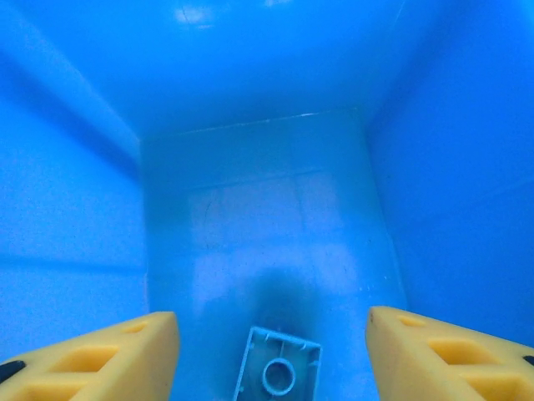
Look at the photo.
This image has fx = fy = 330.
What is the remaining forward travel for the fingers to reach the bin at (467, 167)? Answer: Close to 2.3 cm.
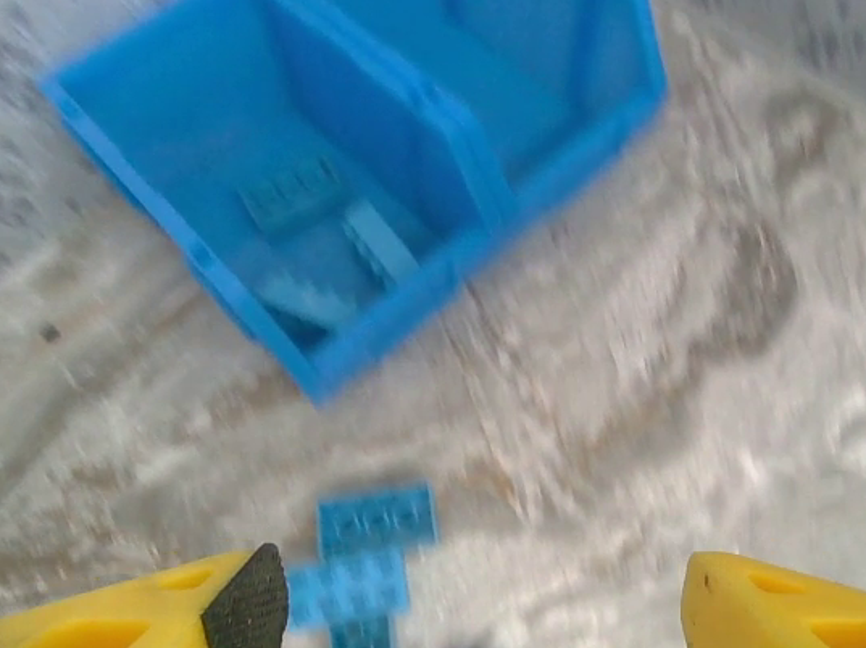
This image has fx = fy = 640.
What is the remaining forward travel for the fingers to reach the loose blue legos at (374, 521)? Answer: Close to 20.2 cm.
